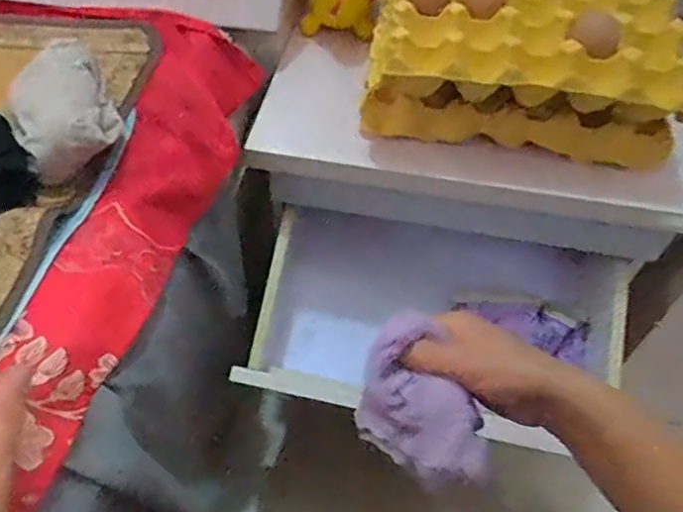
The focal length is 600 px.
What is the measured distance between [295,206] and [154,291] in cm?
22.0

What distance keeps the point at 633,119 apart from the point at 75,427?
55.4 cm

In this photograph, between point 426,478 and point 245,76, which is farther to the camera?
point 245,76

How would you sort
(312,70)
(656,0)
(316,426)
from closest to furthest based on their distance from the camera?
(656,0) < (312,70) < (316,426)

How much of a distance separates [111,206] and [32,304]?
10.8 cm

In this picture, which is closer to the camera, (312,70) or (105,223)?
(105,223)

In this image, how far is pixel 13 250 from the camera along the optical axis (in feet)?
1.449

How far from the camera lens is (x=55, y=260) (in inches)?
17.28

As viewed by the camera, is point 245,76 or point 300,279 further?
point 300,279

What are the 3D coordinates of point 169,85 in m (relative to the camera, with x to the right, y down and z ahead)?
(-0.170, -0.168, 0.575)

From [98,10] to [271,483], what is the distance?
0.658m

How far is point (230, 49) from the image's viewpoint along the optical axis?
2.094 feet

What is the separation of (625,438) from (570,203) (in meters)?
0.254

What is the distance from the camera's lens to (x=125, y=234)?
0.475 metres

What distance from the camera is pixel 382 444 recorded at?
40.7 cm

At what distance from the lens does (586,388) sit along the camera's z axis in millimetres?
417

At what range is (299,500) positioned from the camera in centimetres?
84.7

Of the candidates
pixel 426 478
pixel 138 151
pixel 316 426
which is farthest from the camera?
pixel 316 426

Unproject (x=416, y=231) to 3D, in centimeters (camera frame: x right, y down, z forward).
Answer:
(8.1, -2.7, 67.2)

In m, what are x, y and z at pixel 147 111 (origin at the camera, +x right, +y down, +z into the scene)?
(-0.185, -0.138, 0.553)

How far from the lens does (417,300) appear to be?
764 millimetres

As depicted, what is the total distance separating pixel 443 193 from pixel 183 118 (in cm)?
26.6

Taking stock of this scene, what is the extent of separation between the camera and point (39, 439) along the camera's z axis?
36.5cm
